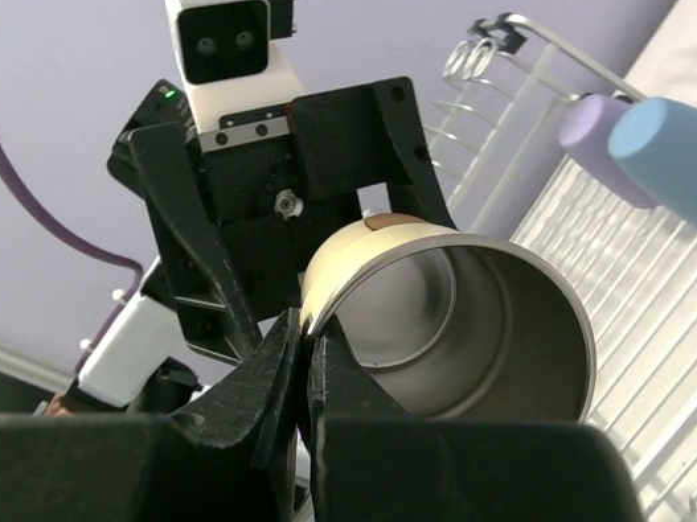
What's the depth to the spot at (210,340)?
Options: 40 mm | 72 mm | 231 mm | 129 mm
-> 231 mm
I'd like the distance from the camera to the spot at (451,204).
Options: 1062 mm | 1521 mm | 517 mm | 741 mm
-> 517 mm
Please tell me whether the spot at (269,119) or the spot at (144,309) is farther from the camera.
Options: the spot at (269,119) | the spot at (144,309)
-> the spot at (144,309)
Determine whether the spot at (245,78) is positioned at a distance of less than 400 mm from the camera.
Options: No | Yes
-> Yes
